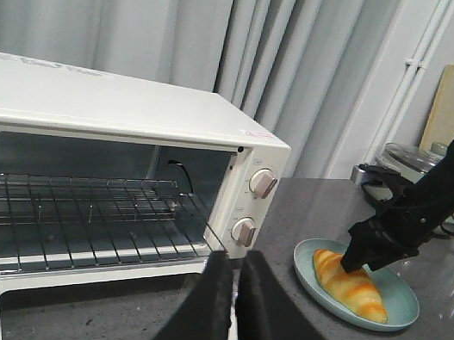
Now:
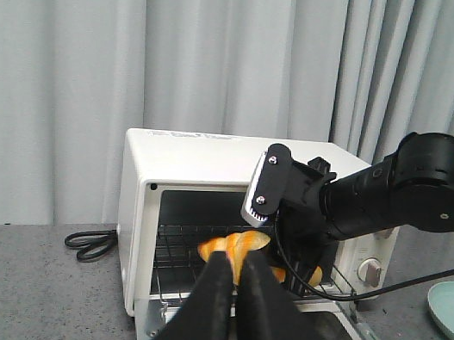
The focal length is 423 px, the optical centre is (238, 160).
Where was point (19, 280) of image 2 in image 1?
out of view
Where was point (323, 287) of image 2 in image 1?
[194, 246]
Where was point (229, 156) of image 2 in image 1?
[96, 95]
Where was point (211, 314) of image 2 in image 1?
on the gripper
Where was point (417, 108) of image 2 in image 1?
[301, 67]
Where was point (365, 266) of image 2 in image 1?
[240, 225]
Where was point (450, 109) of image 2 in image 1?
[330, 72]
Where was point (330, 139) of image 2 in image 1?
[214, 90]
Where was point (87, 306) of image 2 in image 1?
out of view
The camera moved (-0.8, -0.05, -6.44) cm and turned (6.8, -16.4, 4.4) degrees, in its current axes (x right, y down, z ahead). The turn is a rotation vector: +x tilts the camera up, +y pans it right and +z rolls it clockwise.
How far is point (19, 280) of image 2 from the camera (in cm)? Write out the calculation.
In image 1: out of view, so can't triangulate
Depth by eye: about 57.3 cm
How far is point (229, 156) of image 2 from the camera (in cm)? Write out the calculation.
In image 1: (96, 95)
Lens distortion: small
With the camera's turn undone = (96, 95) rotated by (-6.8, 16.4, -4.4) degrees = (220, 154)
Disparity in x = 220 - 229 = -9 px, too small to triangulate
Depth by eye: about 57.0 cm
